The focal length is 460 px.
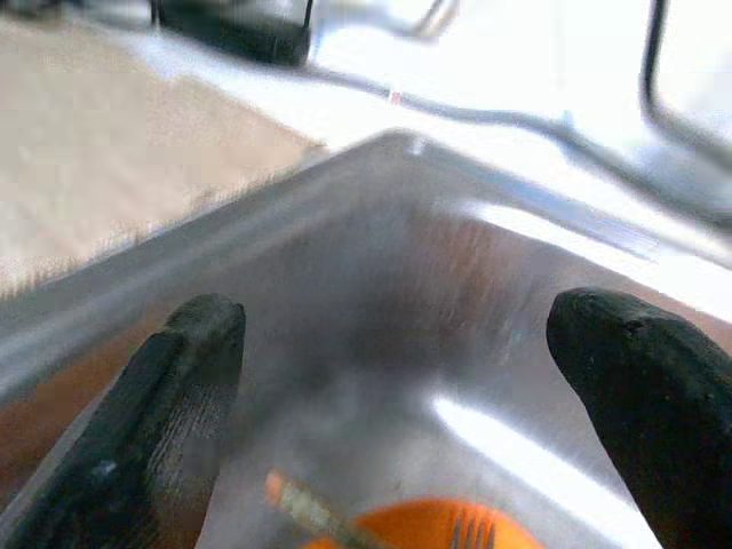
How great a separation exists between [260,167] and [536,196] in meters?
0.163

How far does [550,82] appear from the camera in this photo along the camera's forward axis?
1.053 ft

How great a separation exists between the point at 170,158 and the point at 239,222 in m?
0.069

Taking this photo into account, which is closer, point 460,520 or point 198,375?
point 198,375

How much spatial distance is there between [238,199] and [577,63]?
9.61 inches

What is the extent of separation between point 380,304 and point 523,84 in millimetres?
193

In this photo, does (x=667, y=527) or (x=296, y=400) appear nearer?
(x=667, y=527)

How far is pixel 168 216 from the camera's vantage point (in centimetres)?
21.0

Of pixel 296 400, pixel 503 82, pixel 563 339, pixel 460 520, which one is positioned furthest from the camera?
pixel 503 82

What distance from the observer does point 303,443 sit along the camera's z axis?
279 mm

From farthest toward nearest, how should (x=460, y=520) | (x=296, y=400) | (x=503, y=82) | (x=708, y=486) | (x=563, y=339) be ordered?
1. (x=503, y=82)
2. (x=296, y=400)
3. (x=460, y=520)
4. (x=563, y=339)
5. (x=708, y=486)

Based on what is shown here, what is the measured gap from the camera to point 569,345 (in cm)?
9.2

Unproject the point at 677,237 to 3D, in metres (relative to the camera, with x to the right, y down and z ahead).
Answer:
(0.179, -0.019, 0.263)

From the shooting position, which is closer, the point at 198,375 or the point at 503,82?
the point at 198,375

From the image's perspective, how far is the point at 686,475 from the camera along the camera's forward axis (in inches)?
2.52

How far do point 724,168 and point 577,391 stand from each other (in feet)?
0.895

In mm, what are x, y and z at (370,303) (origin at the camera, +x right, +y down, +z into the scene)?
(2, 21, 285)

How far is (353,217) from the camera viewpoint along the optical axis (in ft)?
0.826

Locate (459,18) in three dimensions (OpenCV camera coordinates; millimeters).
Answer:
(69, -189, 341)

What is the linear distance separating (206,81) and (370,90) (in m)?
0.126

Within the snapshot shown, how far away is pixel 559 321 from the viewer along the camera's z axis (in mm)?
96

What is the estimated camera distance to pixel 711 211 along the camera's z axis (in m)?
0.281

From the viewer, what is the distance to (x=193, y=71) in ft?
1.149
